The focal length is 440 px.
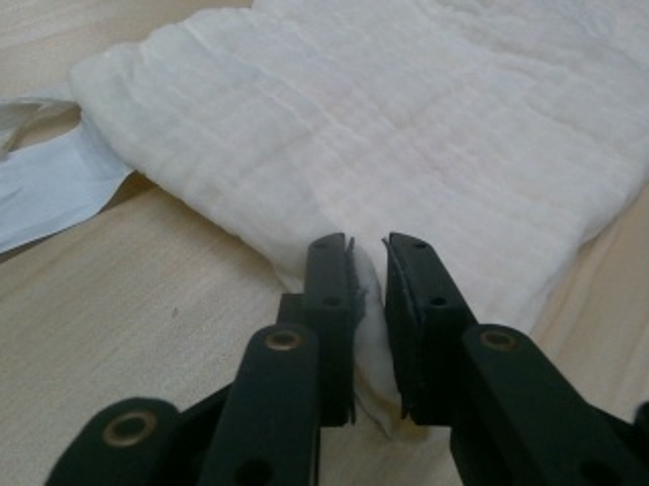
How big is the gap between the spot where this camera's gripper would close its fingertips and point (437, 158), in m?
0.043

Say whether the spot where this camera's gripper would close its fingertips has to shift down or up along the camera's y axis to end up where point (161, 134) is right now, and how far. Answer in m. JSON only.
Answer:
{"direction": "up", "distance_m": 0.033}

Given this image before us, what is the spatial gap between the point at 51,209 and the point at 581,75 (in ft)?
0.631

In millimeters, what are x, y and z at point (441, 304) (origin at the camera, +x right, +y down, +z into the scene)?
(20, 11, 75)

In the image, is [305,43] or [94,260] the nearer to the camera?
[94,260]

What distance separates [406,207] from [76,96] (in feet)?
0.310

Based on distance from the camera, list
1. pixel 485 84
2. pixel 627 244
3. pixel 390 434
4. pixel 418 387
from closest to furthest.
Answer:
pixel 418 387 < pixel 390 434 < pixel 627 244 < pixel 485 84

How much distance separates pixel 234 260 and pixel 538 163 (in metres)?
0.100

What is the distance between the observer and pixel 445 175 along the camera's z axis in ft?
0.416

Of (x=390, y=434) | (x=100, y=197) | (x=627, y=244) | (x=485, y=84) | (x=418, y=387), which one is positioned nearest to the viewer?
(x=418, y=387)

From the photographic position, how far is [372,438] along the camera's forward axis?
0.096 m

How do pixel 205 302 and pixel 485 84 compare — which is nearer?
pixel 205 302

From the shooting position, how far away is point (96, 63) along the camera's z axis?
0.389 feet

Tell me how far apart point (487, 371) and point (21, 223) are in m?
0.113

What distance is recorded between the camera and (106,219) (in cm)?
11.5

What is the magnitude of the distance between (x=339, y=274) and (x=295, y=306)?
0.034 ft

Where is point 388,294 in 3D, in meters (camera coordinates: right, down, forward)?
(0.013, 0.011, 0.090)

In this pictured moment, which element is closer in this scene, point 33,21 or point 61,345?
point 61,345

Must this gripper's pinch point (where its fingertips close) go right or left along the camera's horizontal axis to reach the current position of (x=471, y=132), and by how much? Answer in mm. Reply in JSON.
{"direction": "right", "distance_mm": 38}

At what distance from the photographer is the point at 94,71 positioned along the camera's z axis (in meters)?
0.116

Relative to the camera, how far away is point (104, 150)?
0.359 feet

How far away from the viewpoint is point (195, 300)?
109 mm

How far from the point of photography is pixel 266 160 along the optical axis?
10.9 cm

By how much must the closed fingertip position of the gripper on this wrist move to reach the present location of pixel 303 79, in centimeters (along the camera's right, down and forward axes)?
(-1.7, -5.8, 2.5)

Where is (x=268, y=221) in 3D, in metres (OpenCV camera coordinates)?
(-0.013, -0.005, 0.099)

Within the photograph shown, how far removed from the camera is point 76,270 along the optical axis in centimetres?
10.7

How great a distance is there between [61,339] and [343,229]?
0.069 metres
